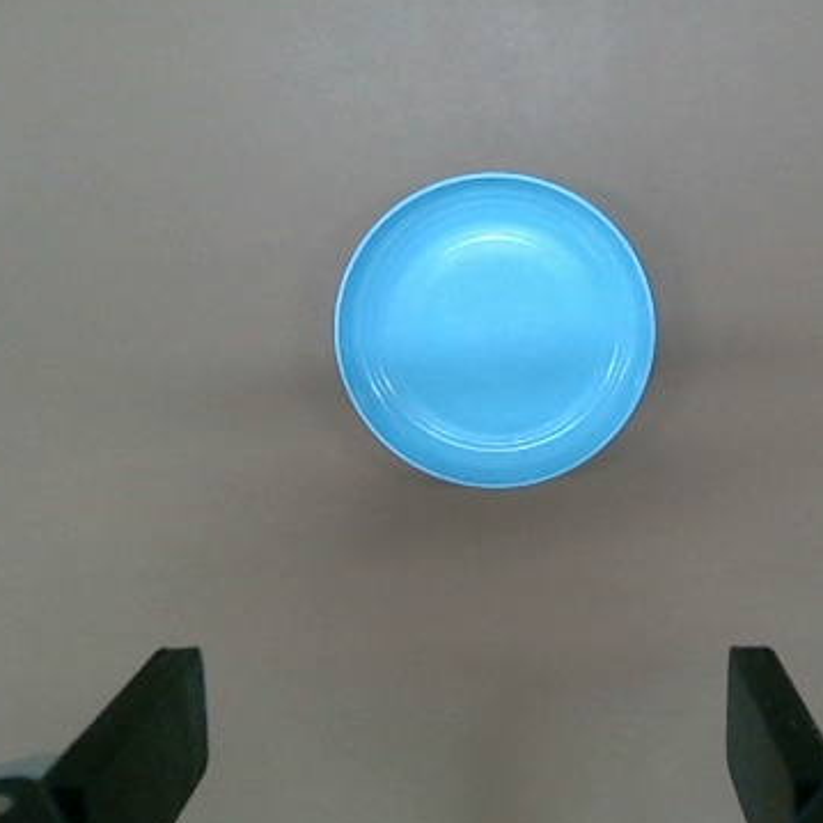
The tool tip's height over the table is 16.2 in.
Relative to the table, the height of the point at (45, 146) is 0.0 in.
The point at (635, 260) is 1.0 in above the table.
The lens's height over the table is 22.2 in.
